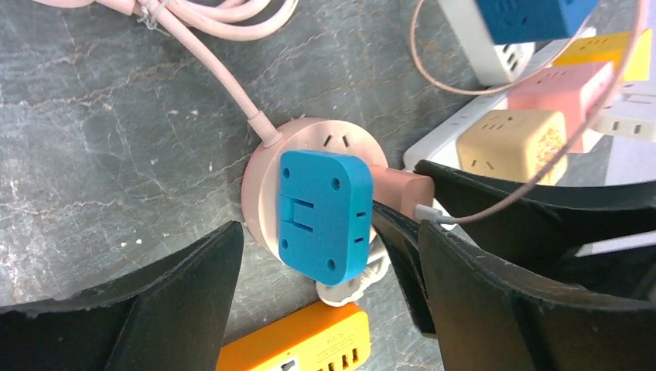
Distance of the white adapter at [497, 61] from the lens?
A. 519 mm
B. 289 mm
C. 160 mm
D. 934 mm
B

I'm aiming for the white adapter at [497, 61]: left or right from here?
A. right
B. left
A

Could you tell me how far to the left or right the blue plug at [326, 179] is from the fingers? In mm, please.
left 1 mm

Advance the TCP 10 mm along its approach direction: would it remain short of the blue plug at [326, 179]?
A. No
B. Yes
B

